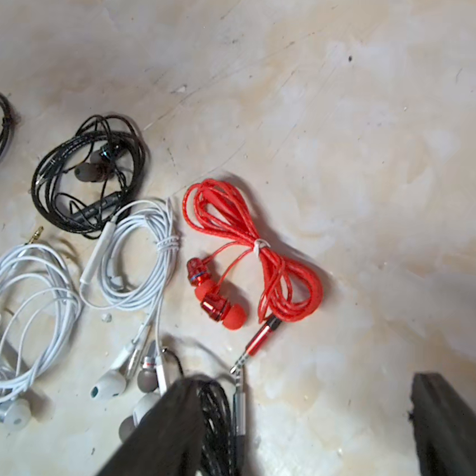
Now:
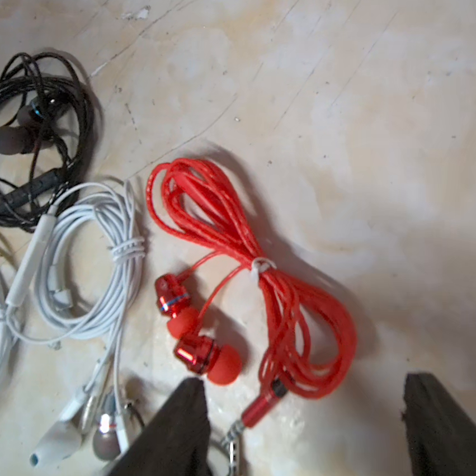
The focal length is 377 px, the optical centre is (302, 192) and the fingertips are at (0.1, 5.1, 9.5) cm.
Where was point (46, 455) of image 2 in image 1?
[104, 387]
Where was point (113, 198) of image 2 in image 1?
[157, 211]
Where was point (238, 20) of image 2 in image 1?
[247, 93]
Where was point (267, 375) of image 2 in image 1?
[263, 316]
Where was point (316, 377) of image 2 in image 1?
[296, 308]
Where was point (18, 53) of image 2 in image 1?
[93, 115]
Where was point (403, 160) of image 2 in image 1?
[353, 178]
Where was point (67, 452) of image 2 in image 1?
[117, 390]
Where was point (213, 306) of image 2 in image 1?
[226, 280]
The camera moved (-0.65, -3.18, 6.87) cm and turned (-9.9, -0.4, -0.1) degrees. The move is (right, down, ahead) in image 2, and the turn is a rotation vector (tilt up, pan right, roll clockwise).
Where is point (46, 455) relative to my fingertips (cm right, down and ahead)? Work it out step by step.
Same point in image 1: (104, 387)
Lens distortion: small
With the camera's turn undone = (104, 387) rotated by (9.9, 0.4, 0.1) degrees = (121, 310)
Disparity in y = 310 - 455 = -145 px
Pixels from centre = 310 - 192 = 118 px
Depth = (focal length * move down - pixels from centre * move ahead) / disparity = (377 * (-3.18) - 118 * 6.87) / (-145) = (-1198.86 - 810.66) / (-145) = -2009.52 / (-145) = 13.9 cm
Right of the camera ≈ -9.5 cm
Down from the camera ≈ 9.1 cm
Offset = (right, down, depth) - fingertips = (-9.5, 9.1, 13.9) - (0.1, 5.1, 9.5) = (-9.6, 4.0, 4.4) cm
Between the fingers? no
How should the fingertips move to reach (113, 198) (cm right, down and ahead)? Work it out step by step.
Same point in image 1: (157, 211)
Lens distortion: small
With the camera's turn undone = (157, 211) rotated by (9.9, 0.4, 0.1) degrees = (159, 145)
Disparity in y = 145 - 198 = -53 px
Pixels from centre = 145 - 192 = -47 px
Depth = (focal length * move down - pixels from centre * move ahead) / disparity = (377 * (-3.18) - (-47) * 6.87) / (-53) = (-1198.86 - (-322.89)) / (-53) = -875.97 / (-53) = 16.5 cm
Right of the camera = (x - centre x) * depth / focal length = (113 - 302) * 16.5 / 377 = -8.3 cm
Down from the camera = (y - centre y) * depth / focal length = (198 - 192) * 16.5 / 377 = 0.3 cm
Offset = (right, down, depth) - fingertips = (-8.3, 0.3, 16.5) - (0.1, 5.1, 9.5) = (-8.4, -4.8, 7.0) cm
Between the fingers? no
